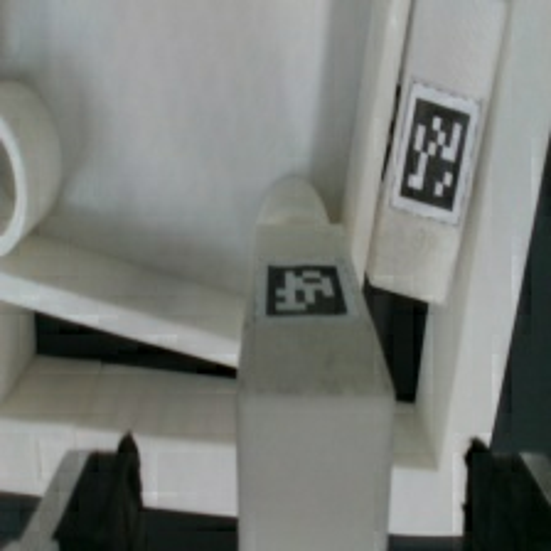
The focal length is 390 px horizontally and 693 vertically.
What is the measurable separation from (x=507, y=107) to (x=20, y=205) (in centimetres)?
17.4

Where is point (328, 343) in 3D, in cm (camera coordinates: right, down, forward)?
(1.1, 0.9, 8.7)

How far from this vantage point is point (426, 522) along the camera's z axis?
17.1cm

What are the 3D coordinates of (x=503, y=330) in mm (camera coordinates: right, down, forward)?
(87, 13, 152)

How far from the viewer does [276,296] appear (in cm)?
10.0

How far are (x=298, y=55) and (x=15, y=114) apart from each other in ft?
0.349

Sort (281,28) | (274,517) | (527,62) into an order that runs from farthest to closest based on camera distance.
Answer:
(281,28)
(527,62)
(274,517)

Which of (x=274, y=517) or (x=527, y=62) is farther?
(x=527, y=62)

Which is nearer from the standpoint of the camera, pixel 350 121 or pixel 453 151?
pixel 453 151

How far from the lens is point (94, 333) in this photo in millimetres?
179

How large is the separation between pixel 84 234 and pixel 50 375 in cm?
3.9

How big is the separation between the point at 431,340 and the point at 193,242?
0.361 feet

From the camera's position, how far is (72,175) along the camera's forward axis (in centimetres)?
16.4

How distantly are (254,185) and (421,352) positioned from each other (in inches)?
3.62

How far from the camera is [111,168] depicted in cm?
16.4

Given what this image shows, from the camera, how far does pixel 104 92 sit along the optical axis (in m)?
0.158

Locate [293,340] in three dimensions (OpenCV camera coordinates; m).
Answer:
(0.003, 0.009, 0.087)

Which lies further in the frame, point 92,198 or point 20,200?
point 92,198

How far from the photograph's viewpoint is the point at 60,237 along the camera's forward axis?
0.169m

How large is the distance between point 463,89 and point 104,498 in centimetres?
13.0

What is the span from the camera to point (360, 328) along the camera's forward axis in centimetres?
9.0

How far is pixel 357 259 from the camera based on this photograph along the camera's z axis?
148mm

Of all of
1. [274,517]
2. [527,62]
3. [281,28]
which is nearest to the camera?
[274,517]
